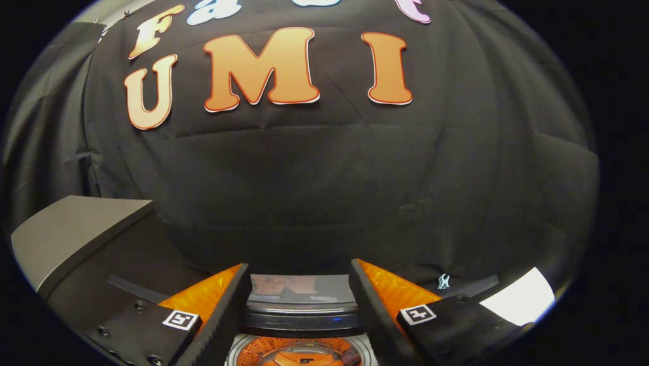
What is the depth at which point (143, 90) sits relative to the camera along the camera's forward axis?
1.607ft

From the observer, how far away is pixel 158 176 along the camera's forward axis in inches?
25.02

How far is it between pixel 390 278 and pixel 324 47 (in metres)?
0.730

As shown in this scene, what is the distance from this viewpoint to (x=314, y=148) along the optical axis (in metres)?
0.662

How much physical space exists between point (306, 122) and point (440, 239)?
89.6 centimetres

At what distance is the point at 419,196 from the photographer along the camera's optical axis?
2.534ft

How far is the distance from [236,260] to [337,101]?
83.8cm

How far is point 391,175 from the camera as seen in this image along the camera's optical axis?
28.47 inches

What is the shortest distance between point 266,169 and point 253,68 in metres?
0.401

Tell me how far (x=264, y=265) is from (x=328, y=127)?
701mm

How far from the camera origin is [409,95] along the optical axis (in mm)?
629

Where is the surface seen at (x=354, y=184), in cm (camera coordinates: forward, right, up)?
(71.7, 10.8, -0.7)

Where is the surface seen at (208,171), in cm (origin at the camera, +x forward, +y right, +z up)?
(65.0, -41.5, 4.8)

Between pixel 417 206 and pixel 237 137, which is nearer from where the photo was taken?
pixel 237 137

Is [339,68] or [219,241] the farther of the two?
[219,241]

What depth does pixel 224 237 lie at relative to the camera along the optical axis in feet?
2.435

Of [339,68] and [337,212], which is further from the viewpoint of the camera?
[337,212]

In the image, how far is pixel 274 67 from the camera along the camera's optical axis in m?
0.552

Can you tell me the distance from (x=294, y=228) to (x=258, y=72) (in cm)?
65.0

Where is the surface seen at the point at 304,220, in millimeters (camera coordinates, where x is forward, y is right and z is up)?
(742, -73, -160)

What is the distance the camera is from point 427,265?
0.951 m
